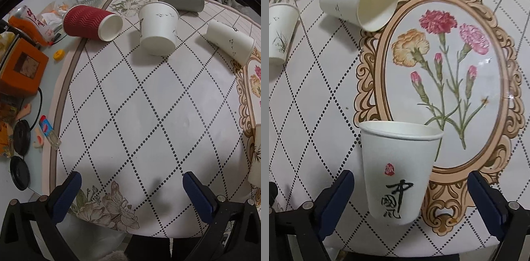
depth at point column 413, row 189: 0.12m
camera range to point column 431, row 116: 0.17m
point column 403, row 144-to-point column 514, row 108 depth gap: 0.06m
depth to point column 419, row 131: 0.17m
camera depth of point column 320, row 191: 0.19m
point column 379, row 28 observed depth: 0.17m
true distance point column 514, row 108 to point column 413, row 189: 0.16m
